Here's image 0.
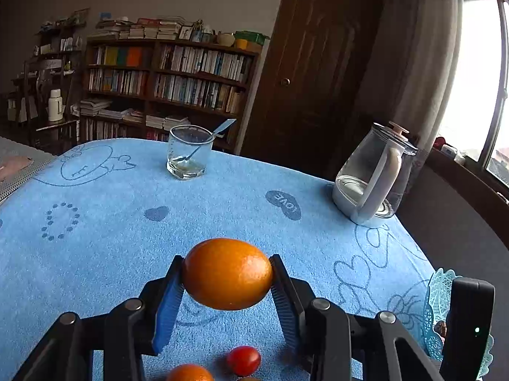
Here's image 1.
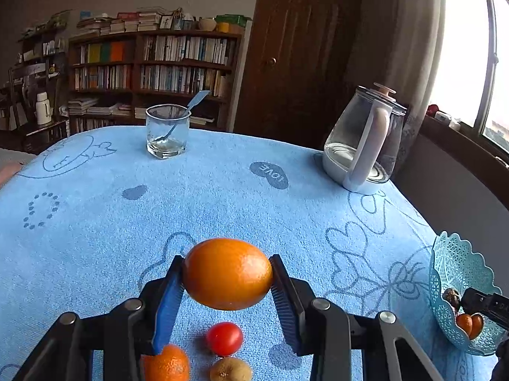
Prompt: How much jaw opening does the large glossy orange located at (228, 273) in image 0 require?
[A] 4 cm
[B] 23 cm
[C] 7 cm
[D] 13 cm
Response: [A] 4 cm

